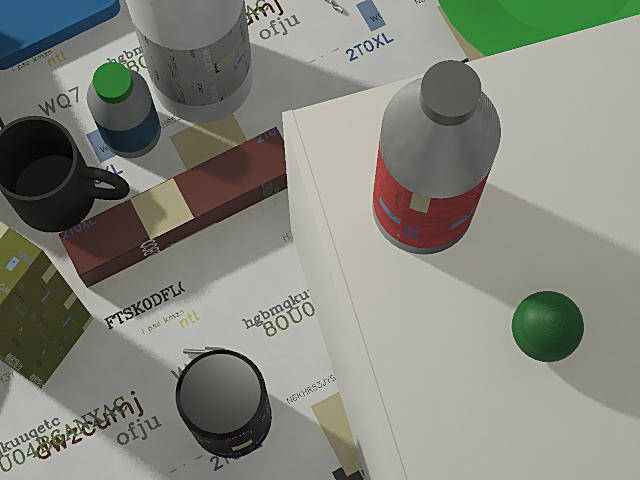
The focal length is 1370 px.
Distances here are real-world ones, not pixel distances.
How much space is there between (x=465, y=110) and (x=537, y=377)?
0.746 feet

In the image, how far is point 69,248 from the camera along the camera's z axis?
3.616 ft

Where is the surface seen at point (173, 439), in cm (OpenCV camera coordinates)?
(-11.8, 16.1, 110.1)

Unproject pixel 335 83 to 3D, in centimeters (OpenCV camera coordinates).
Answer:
(1.3, -13.6, 118.4)

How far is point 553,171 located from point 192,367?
0.30 meters

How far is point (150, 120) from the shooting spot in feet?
3.67

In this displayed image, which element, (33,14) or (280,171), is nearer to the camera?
(280,171)

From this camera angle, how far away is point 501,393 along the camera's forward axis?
830 mm

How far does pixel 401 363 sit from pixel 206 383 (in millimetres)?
205

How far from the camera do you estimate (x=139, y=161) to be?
116.5 cm

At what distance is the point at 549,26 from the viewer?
1194 mm

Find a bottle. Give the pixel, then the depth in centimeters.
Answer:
[123, 110], 108.0 centimeters

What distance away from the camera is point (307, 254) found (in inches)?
40.28

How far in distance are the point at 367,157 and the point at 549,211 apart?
120 millimetres

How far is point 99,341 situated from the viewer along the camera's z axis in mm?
1122

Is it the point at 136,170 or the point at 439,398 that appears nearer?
the point at 439,398

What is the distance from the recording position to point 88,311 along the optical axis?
1.10m

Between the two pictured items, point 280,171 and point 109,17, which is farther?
point 109,17
